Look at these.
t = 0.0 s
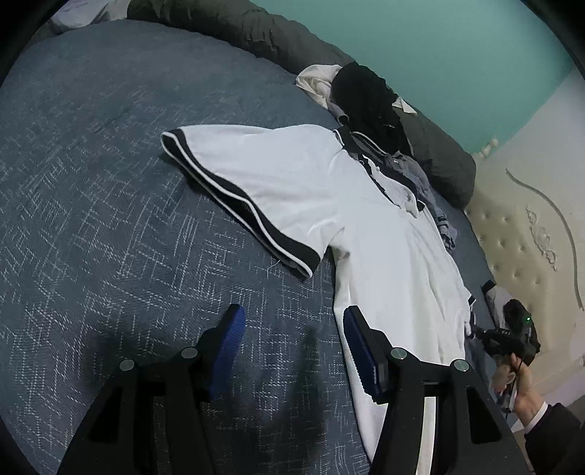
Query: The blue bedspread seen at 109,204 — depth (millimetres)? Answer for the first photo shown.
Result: 107
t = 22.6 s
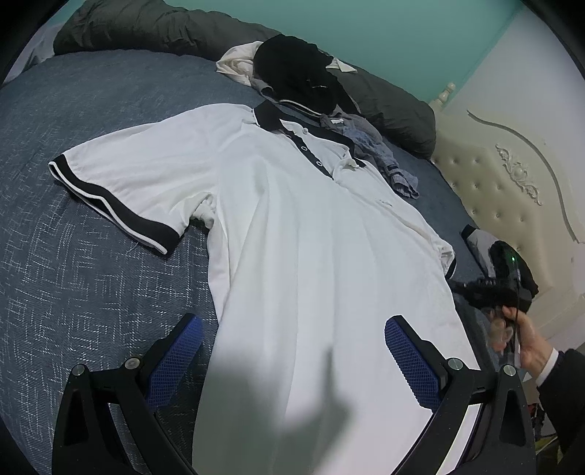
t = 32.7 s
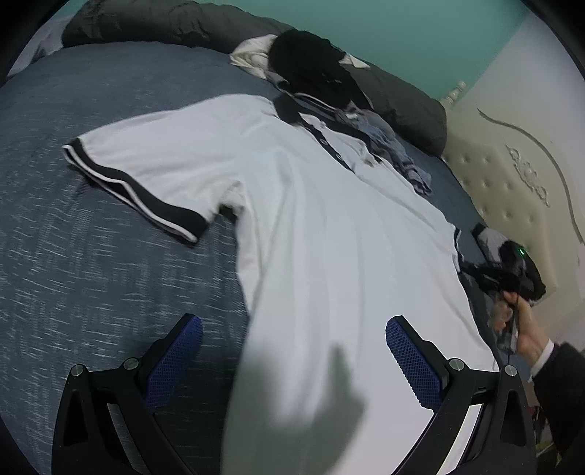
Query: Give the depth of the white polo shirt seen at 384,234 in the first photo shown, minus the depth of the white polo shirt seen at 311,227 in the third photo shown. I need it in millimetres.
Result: 75
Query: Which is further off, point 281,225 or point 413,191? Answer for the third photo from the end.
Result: point 413,191
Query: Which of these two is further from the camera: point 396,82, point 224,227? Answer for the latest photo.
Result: point 396,82
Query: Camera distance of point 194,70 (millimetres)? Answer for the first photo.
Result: 275
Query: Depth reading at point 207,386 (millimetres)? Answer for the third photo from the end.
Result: 61
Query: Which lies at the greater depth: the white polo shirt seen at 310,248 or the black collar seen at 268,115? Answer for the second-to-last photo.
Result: black collar
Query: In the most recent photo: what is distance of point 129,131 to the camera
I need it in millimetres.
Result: 161
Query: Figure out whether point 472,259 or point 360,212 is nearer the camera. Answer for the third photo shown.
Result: point 360,212
